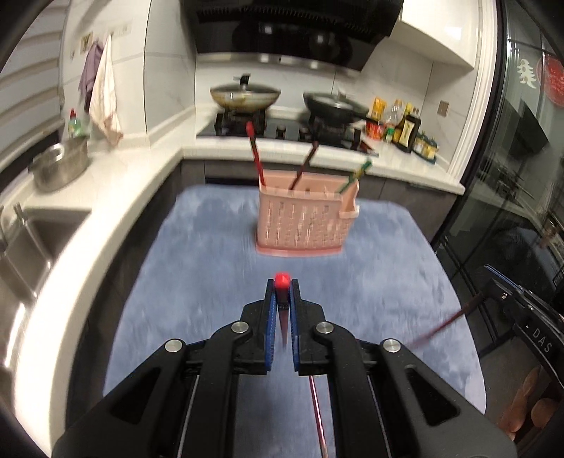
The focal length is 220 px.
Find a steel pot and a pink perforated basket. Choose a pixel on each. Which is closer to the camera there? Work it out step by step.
Steel pot: at (245, 97), depth ≈ 73.4 cm
Pink perforated basket: at (310, 220), depth ≈ 37.9 cm
Depths: 37.9 < 73.4
Closer: pink perforated basket
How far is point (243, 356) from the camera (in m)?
0.067
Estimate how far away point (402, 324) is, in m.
0.332
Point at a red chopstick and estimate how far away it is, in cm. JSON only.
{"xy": [257, 164], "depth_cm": 31.0}
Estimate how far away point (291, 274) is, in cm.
39.8
